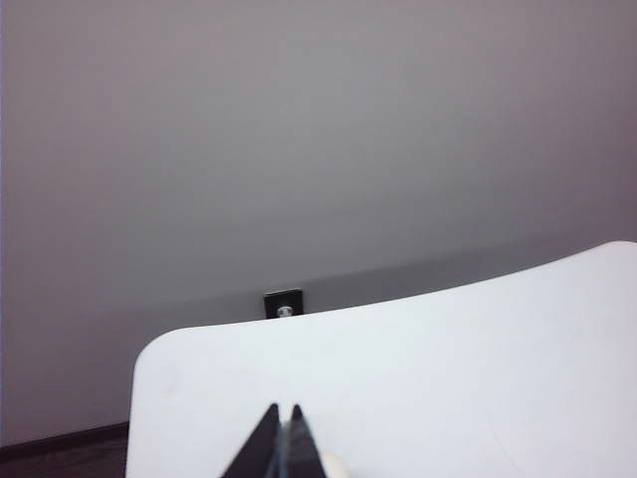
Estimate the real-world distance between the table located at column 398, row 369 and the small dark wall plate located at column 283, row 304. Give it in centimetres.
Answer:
55.6 cm.
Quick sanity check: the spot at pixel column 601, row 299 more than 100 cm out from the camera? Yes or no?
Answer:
No.
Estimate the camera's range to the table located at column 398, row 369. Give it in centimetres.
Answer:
49.9 cm.
